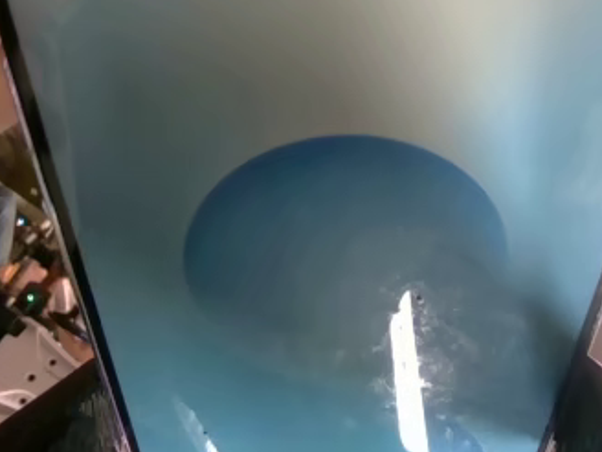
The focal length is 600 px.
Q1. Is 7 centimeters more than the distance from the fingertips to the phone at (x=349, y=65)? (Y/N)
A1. Y

